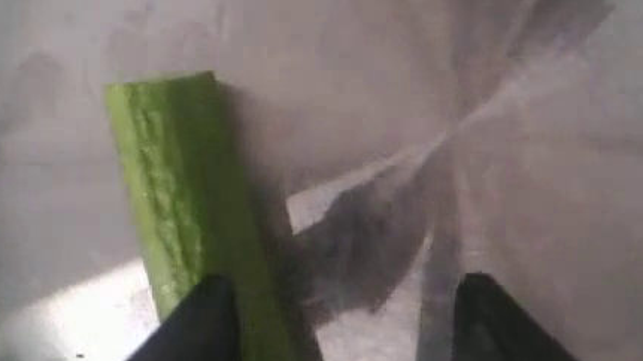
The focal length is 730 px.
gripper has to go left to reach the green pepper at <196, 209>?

yes

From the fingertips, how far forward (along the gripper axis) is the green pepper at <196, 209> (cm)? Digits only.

3.1

